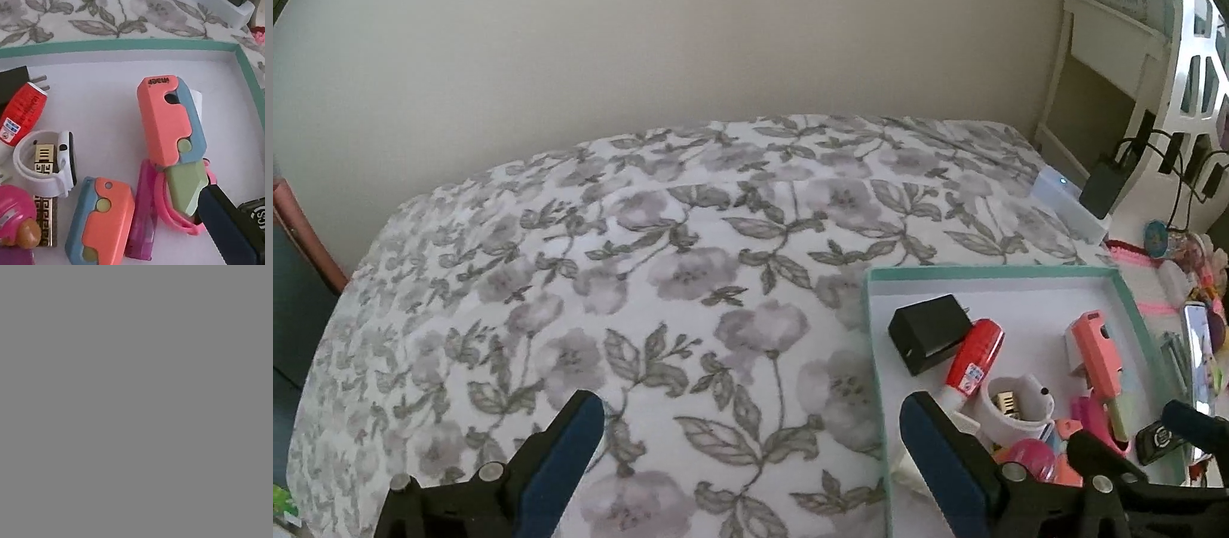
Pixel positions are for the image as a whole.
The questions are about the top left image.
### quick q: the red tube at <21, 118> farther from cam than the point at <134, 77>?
no

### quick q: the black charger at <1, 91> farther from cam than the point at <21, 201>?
yes

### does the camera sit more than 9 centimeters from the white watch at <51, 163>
yes

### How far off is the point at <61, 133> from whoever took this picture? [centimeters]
17.7 centimeters

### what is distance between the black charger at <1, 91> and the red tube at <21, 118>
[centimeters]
3.9 centimeters

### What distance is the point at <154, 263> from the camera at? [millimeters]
173 millimeters

